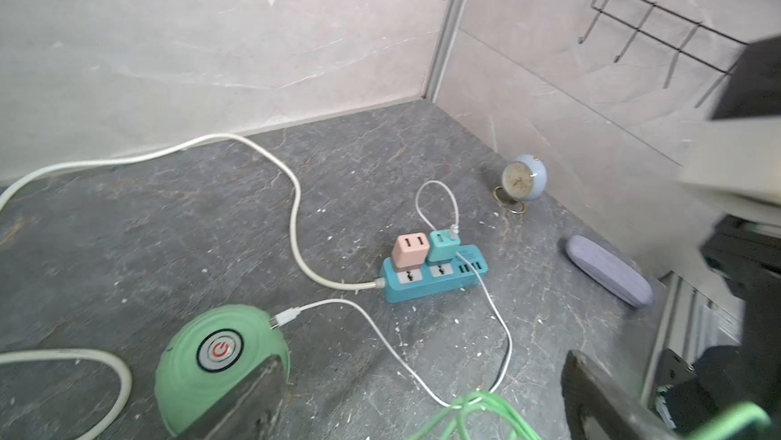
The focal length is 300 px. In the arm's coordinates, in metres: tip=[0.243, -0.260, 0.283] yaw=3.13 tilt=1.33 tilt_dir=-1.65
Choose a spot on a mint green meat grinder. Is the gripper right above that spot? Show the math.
Mint green meat grinder: pixel (219, 360)
Where the gripper would land: below the picture
Offset right in the picture ≈ -0.112 m
Offset up in the picture ≈ 0.056 m
Picture right, in the arm's axes = (cos(yaw), sin(yaw)) = (cos(3.13), sin(3.13)) = (-1.000, 0.012)
Picture up, in the arm's axes = (-sin(yaw), cos(yaw)) = (-0.012, -1.000)
Move = offset right × picture right + offset up × picture up = -0.112 × (-1.000, 0.012) + 0.056 × (-0.012, -1.000) = (0.111, -0.057) m
Goal = tip + move = (0.243, -0.260) + (0.111, -0.057) = (0.354, -0.317) m
Distance to move = √(0.111² + (-0.057)²) = 0.125 m
Lined up (within 0.02 m)? 0.125 ≥ 0.02, so no
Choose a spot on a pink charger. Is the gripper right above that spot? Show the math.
Pink charger: pixel (410, 251)
Where the gripper would land: below the picture
Offset right in the picture ≈ 0.033 m
Offset up in the picture ≈ 0.212 m
Picture right, in the arm's axes = (cos(yaw), sin(yaw)) = (cos(3.13), sin(3.13)) = (-1.000, 0.012)
Picture up, in the arm's axes = (-sin(yaw), cos(yaw)) = (-0.012, -1.000)
Move = offset right × picture right + offset up × picture up = 0.033 × (-1.000, 0.012) + 0.212 × (-0.012, -1.000) = (-0.036, -0.212) m
Goal = tip + move = (0.243, -0.260) + (-0.036, -0.212) = (0.207, -0.472) m
Distance to move = √((-0.036)² + (-0.212)²) = 0.215 m
Lined up (within 0.02 m)? 0.215 ≥ 0.02, so no
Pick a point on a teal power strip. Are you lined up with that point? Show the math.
Teal power strip: pixel (429, 279)
Where the gripper would land: below the picture
Offset right in the picture ≈ 0.072 m
Offset up in the picture ≈ 0.211 m
Picture right, in the arm's axes = (cos(yaw), sin(yaw)) = (cos(3.13), sin(3.13)) = (-1.000, 0.012)
Picture up, in the arm's axes = (-sin(yaw), cos(yaw)) = (-0.012, -1.000)
Move = offset right × picture right + offset up × picture up = 0.072 × (-1.000, 0.012) + 0.211 × (-0.012, -1.000) = (-0.075, -0.210) m
Goal = tip + move = (0.243, -0.260) + (-0.075, -0.210) = (0.168, -0.470) m
Distance to move = √((-0.075)² + (-0.210)²) = 0.223 m
Lined up (within 0.02 m)? 0.223 ≥ 0.02, so no
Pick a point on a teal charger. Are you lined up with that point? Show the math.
Teal charger: pixel (443, 247)
Where the gripper would land: below the picture
Offset right in the picture ≈ 0.077 m
Offset up in the picture ≈ 0.230 m
Picture right, in the arm's axes = (cos(yaw), sin(yaw)) = (cos(3.13), sin(3.13)) = (-1.000, 0.012)
Picture up, in the arm's axes = (-sin(yaw), cos(yaw)) = (-0.012, -1.000)
Move = offset right × picture right + offset up × picture up = 0.077 × (-1.000, 0.012) + 0.230 × (-0.012, -1.000) = (-0.080, -0.229) m
Goal = tip + move = (0.243, -0.260) + (-0.080, -0.229) = (0.163, -0.489) m
Distance to move = √((-0.080)² + (-0.229)²) = 0.243 m
Lined up (within 0.02 m)? 0.243 ≥ 0.02, so no
